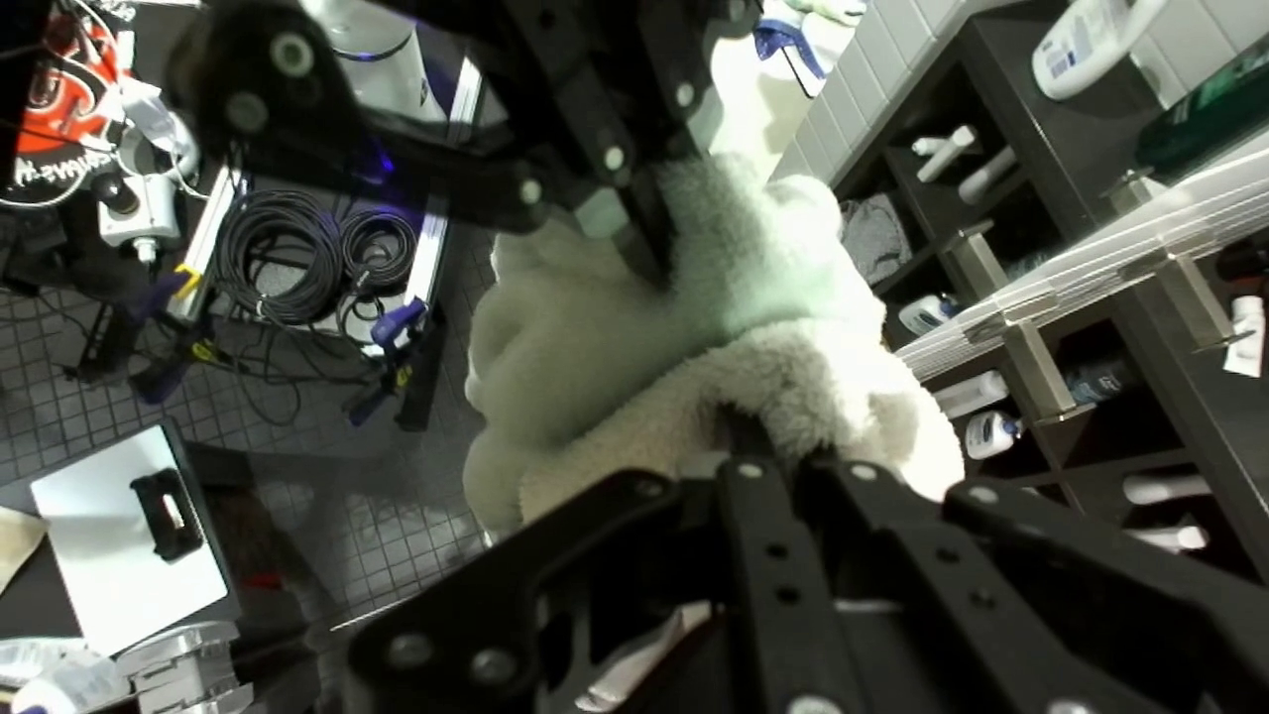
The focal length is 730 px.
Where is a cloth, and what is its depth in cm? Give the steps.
Location: (874, 239)
Opposite edges: (859, 201), (889, 276)
Apparent size = √((889 − 859)² + (276 − 201)²) = 81 px
Physical size ≈ 16.1 cm
Distance from the camera = focal length × physical size / apparent size = 730 × 16.1 / 81 = 145.1 cm
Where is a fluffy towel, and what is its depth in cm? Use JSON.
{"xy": [610, 358], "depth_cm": 16.4}
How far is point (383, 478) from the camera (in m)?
1.64
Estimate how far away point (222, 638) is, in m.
1.00
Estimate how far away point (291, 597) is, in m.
1.49
